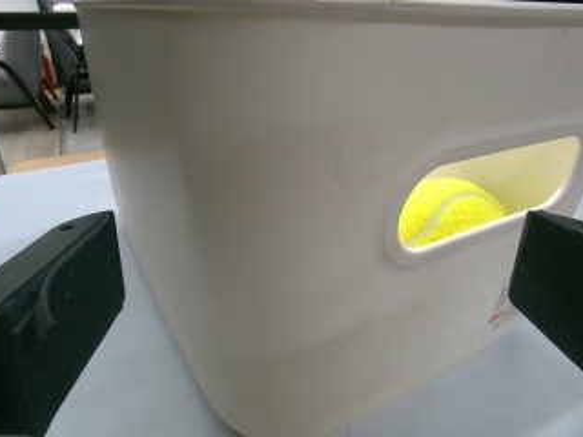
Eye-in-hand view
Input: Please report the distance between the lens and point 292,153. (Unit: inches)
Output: around 3.5 in
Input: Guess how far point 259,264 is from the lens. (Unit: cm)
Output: around 10.5 cm
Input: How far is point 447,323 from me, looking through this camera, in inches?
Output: around 6.5 in
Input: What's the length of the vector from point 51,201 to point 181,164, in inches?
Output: around 12.0 in
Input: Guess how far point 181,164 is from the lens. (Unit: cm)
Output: around 10.4 cm
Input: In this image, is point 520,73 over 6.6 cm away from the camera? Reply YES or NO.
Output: YES
